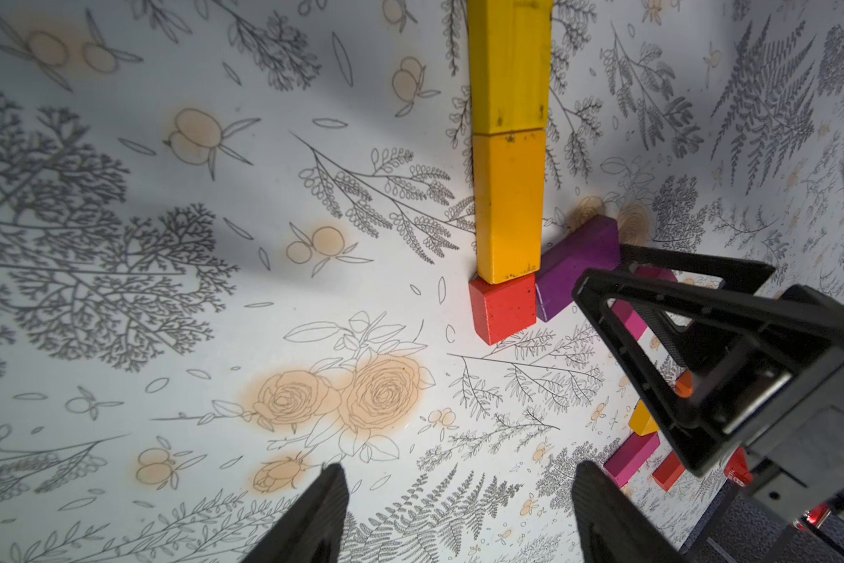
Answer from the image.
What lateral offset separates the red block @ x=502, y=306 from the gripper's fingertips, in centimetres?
right: 2.2 cm
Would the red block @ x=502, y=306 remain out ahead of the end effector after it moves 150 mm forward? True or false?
false
